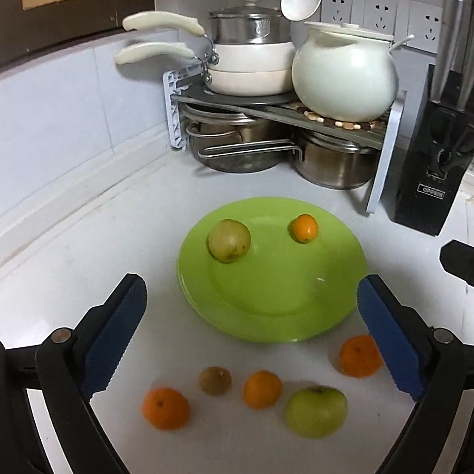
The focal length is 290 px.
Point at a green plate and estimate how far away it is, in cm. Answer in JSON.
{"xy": [278, 302], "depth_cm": 29.1}
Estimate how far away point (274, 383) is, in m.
0.202
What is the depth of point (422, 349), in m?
0.062
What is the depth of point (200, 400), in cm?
20.8
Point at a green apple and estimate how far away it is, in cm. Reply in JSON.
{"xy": [316, 412], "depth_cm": 16.5}
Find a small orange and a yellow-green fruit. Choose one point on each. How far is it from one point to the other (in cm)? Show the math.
Small orange: pixel (304, 228), depth ≈ 34.9 cm
Yellow-green fruit: pixel (228, 240), depth ≈ 31.3 cm
Gap in the image plane ≈ 9.1 cm
Depth gap = 34.9 - 31.3 = 3.6 cm
Straight-line distance = sqrt(gap in the image plane^2 + depth gap^2) = sqrt(9.1^2 + 3.6^2) = 9.8 cm
